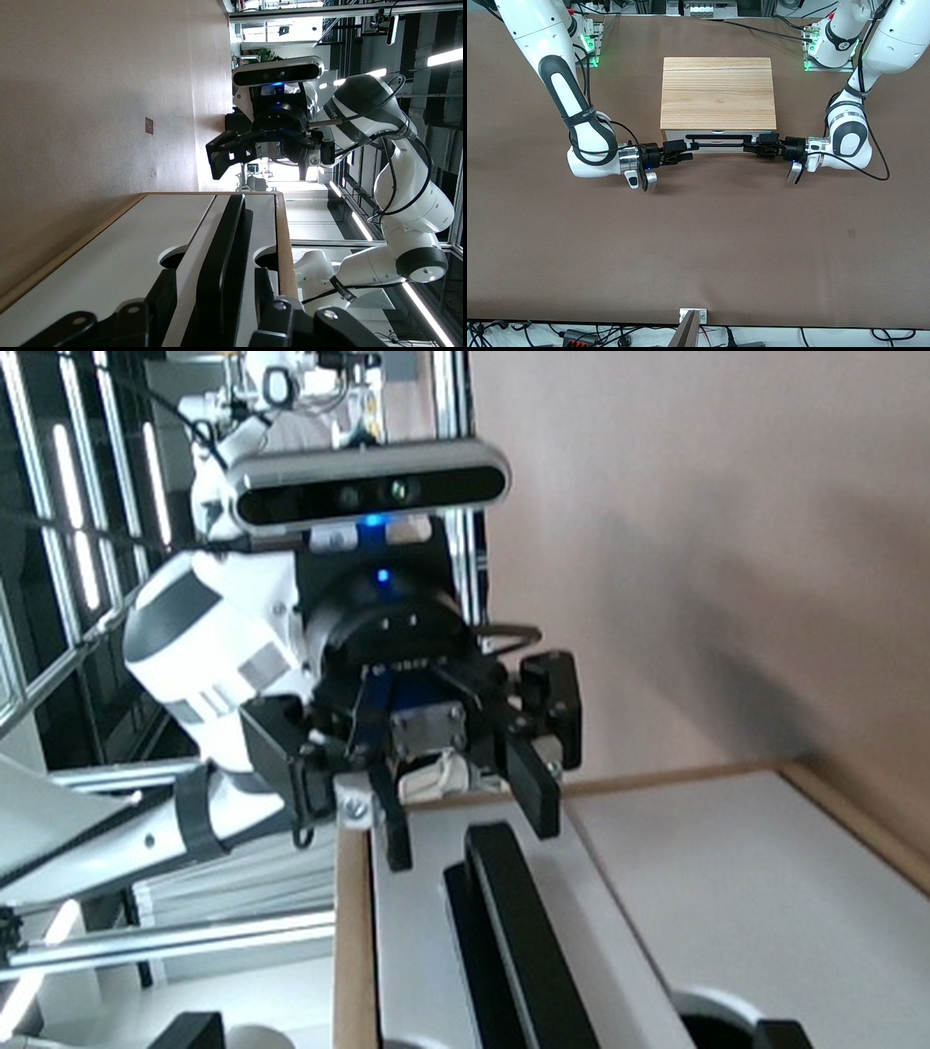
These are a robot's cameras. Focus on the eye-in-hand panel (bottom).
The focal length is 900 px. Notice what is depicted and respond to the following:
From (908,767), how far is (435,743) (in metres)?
0.179

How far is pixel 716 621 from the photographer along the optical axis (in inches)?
18.66

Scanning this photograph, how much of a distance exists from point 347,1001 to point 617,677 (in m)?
0.467

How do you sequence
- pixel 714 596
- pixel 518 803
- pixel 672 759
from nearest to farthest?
1. pixel 518 803
2. pixel 714 596
3. pixel 672 759

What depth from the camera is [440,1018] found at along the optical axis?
0.780ft

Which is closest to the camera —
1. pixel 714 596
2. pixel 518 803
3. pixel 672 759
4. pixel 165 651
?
pixel 518 803

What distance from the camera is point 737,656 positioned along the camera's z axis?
0.454 metres

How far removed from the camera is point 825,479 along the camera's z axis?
347 mm

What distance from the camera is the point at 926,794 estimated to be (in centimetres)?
29.8

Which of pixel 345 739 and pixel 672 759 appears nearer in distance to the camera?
pixel 345 739

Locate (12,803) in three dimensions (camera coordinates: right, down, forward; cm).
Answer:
(-27.2, 6.3, 56.7)

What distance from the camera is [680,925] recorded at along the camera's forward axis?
270 mm

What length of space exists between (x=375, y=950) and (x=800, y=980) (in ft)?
0.409

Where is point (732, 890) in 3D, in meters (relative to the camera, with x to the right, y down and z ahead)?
(0.088, 0.063, 0.285)

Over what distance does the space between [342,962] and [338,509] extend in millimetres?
199

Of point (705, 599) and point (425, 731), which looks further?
point (705, 599)

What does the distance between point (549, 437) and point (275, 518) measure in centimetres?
49.0

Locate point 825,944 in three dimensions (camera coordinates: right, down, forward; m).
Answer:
(0.106, 0.072, 0.253)

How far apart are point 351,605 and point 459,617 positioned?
46mm

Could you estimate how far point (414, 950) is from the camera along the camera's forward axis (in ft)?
0.880

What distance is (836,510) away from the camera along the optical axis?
13.37 inches

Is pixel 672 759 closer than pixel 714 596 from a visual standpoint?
No

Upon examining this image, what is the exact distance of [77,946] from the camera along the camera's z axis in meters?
1.427
